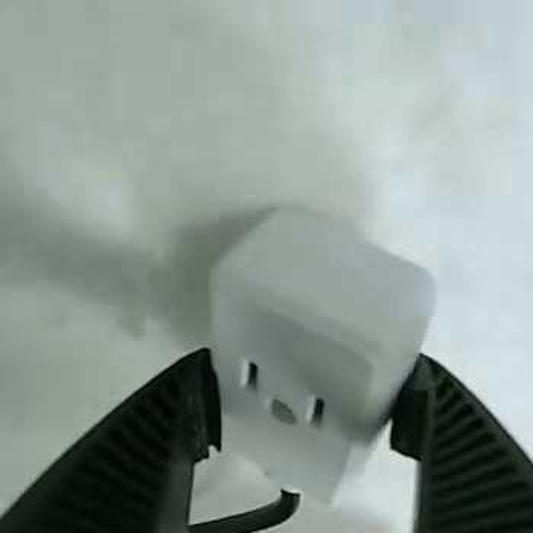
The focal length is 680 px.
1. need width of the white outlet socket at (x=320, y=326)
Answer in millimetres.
Best guess: 36 mm.
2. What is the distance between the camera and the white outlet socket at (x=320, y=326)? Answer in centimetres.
11.1 cm from the camera.
